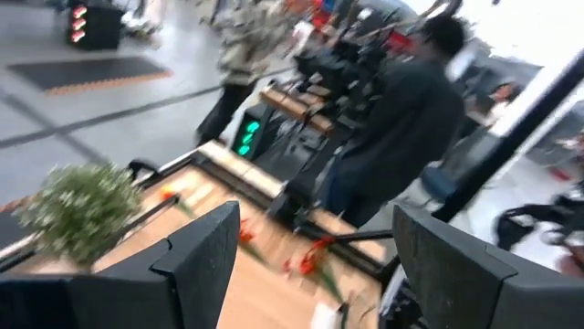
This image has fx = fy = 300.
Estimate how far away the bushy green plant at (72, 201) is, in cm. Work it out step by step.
Actual size ≈ 14.8 cm
Opposite edges: (45, 179), (115, 236)
Apparent size = √((115 - 45)² + (236 - 179)²) = 90 px
Depth = focal length · actual size / apparent size = 300 · 14.8 / 90 = 49.3 cm
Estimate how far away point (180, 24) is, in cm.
492.4
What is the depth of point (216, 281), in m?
0.078
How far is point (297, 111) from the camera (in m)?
1.809
